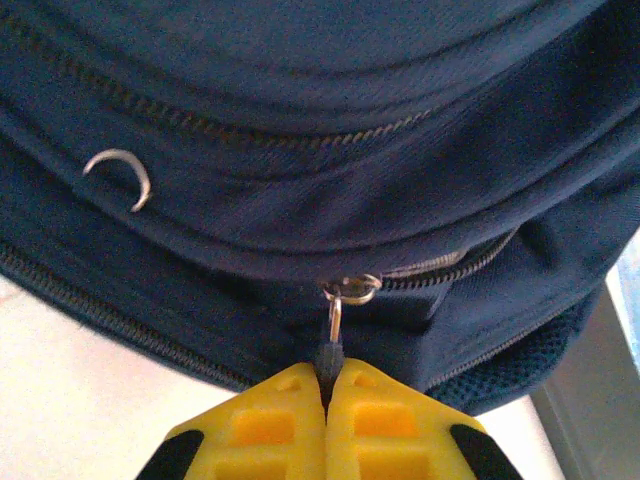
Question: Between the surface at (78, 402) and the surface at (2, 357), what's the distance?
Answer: Approx. 0.031 meters

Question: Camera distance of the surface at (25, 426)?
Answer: Approx. 0.143 meters

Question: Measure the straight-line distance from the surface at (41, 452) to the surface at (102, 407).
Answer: Approx. 0.024 meters

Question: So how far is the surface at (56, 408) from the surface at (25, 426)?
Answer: Approx. 0.011 meters

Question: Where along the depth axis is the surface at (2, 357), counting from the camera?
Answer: Approx. 0.140 meters

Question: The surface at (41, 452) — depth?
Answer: Approx. 0.145 meters

